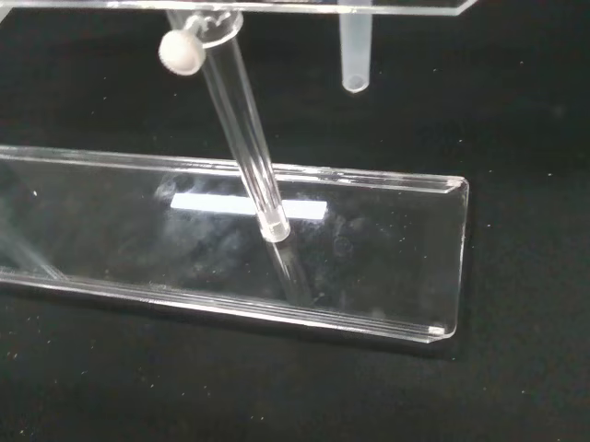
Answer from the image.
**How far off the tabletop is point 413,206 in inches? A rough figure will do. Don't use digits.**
Zero inches.

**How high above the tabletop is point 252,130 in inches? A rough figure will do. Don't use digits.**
Three inches.

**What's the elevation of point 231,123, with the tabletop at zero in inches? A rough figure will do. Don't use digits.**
Four inches.

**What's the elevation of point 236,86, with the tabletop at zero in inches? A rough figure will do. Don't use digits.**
Four inches.

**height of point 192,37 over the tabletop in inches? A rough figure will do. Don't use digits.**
Six inches.

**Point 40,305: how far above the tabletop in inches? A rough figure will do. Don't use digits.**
Zero inches.

